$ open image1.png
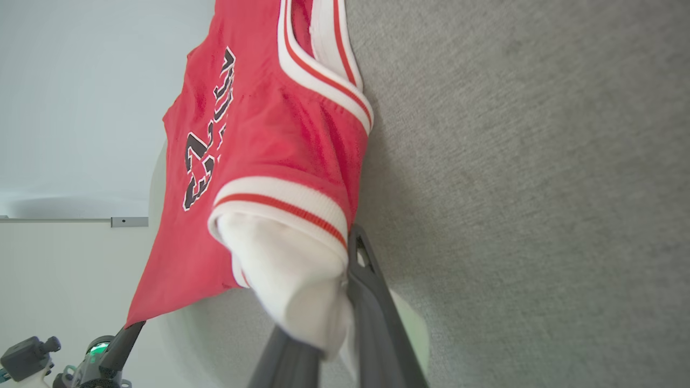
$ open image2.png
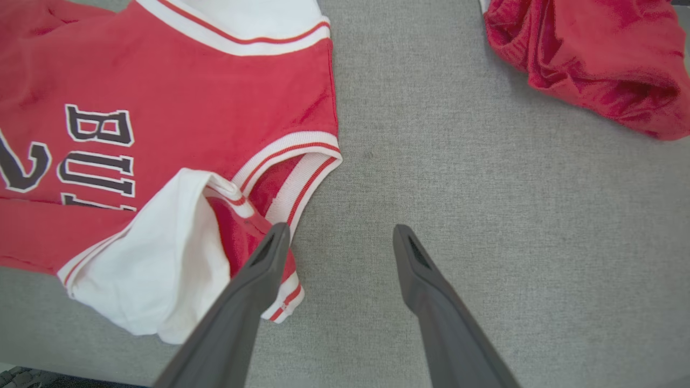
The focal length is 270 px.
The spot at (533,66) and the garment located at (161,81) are 9.8 inches apart.
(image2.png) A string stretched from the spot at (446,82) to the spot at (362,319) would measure 6.8 inches.
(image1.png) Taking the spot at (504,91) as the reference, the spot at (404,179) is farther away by 1.3 inches.
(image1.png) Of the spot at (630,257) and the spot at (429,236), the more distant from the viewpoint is the spot at (429,236).
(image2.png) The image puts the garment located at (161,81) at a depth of 7.4 inches.
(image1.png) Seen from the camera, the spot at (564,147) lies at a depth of 3.8 inches.
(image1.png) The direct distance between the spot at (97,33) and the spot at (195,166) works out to 23.3 inches.
